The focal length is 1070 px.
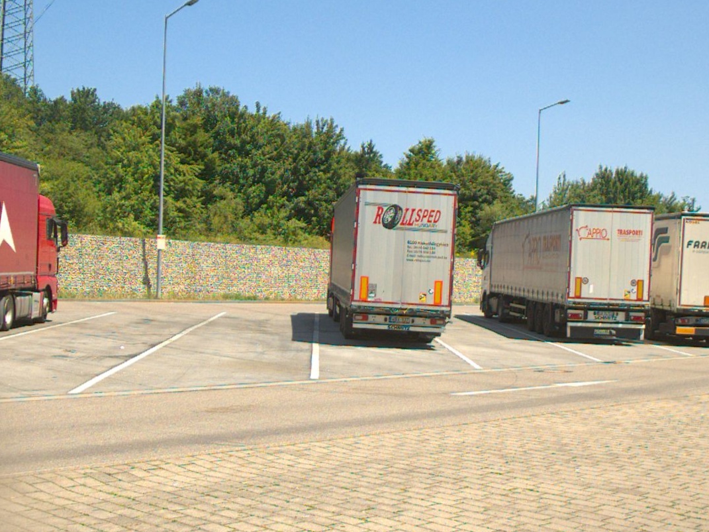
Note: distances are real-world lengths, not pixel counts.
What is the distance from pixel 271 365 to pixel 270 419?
843cm

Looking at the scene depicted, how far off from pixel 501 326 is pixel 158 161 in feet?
67.7

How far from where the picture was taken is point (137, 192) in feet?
168

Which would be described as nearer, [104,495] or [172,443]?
[104,495]

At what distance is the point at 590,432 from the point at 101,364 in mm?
11175

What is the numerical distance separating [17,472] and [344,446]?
2779 millimetres

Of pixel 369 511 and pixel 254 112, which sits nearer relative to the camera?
pixel 369 511

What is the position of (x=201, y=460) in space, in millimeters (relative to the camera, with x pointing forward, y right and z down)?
(8419, -1211, 1467)

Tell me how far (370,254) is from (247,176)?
3114 cm

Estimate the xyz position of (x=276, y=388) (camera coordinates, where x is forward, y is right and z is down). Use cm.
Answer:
(1672, -123, 184)

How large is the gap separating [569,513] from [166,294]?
1680 inches

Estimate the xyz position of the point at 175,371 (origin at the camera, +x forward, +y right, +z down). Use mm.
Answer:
(18934, -3190, 1781)

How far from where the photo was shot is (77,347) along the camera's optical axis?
22.4 m

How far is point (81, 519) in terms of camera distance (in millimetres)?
6276

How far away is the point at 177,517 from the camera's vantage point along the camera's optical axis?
21.3 ft

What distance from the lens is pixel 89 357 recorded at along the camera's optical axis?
20.8 meters

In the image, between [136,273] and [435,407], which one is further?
[136,273]

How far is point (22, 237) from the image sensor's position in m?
26.4

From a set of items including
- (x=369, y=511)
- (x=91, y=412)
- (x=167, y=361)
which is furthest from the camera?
(x=167, y=361)

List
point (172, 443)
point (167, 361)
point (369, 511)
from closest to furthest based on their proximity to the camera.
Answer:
point (369, 511), point (172, 443), point (167, 361)

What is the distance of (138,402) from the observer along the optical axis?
14.3 meters

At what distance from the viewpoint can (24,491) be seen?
7.09 metres

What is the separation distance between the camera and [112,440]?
1036 centimetres
